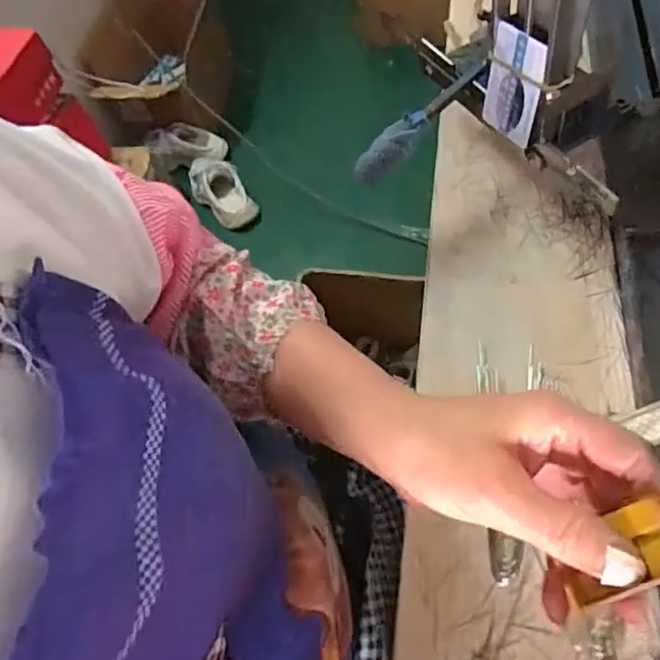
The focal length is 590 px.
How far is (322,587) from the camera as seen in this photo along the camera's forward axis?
1.003 feet

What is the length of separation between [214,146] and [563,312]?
1.315m

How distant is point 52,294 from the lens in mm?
227

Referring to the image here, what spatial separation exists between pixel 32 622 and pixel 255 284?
0.203 m

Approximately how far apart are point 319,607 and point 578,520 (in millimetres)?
130

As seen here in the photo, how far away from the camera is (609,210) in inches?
16.31

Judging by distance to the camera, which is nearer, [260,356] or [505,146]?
[260,356]

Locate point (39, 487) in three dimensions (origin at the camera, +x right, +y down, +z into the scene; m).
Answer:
(-0.077, 0.041, 0.190)

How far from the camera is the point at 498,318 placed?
0.466 metres

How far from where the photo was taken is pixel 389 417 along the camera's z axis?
0.924ft

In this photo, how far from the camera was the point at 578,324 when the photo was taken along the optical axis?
1.471 feet

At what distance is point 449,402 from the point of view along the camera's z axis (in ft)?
0.896

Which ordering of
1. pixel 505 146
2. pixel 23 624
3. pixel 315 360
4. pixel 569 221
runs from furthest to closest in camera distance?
pixel 505 146, pixel 569 221, pixel 315 360, pixel 23 624

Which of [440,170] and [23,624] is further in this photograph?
[440,170]

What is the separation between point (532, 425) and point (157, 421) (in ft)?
0.473

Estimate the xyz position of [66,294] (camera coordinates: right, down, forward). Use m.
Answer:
(-0.092, -0.016, 0.235)

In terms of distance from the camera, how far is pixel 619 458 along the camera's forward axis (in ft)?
0.765

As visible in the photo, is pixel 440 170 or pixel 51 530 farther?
pixel 440 170

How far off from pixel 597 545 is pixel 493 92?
34.6cm

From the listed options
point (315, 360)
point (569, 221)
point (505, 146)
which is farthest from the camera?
point (505, 146)

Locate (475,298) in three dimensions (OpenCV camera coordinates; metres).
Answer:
(0.124, -0.028, 0.476)

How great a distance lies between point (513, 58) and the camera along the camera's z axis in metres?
0.400

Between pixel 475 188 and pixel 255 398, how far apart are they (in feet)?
0.993
